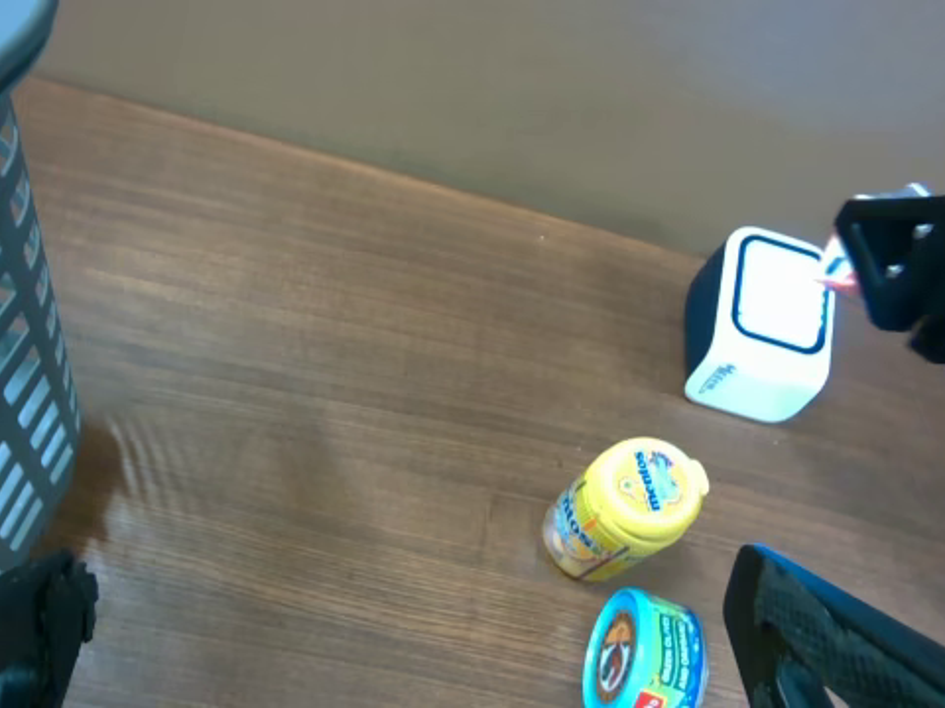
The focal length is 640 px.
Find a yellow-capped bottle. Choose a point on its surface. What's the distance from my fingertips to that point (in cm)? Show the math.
Where the fingertips would meet: at (402, 581), depth ≈ 9.5 cm
Yellow-capped bottle: at (625, 512), depth ≈ 32.9 cm
Ahead = object depth - fingertip depth = 32.9 - 9.5 = 23.4 cm
Right of the fingertips ≈ 11.3 cm
Down from the fingertips ≈ 4.7 cm
Distance = sqrt(ahead^2 + right^2 + down^2) = sqrt(23.4^2 + 11.3^2 + 4.7^2) = 26.4 cm
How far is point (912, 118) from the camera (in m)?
0.47
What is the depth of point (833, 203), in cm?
54.2
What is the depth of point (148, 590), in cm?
35.3
